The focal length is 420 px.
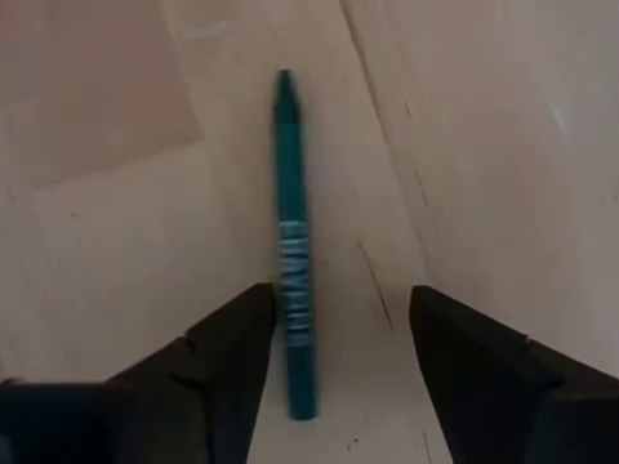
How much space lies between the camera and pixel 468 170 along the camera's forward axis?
109 mm

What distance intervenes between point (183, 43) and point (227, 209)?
0.138 feet

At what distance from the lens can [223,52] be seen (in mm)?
103

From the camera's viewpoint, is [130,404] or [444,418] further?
[444,418]

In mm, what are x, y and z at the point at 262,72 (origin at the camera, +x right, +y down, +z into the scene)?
(-12, -40, 104)

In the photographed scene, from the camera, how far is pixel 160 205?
0.10 m

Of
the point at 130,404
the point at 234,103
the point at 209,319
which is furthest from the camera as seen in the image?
the point at 234,103

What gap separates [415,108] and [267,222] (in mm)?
48

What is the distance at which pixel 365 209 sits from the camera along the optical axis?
10.6cm

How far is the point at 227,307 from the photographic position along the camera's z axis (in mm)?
89

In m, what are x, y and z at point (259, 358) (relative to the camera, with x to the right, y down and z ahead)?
(-0.011, 0.028, 0.091)

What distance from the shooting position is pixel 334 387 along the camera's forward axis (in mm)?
105

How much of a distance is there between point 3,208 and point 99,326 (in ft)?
0.12

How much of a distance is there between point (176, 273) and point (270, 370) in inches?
1.31

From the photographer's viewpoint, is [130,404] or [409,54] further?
[409,54]

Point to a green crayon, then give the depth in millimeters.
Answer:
(292, 245), 102 millimeters

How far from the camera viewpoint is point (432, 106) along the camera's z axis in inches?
4.26

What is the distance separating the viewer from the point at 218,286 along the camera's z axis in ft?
0.34
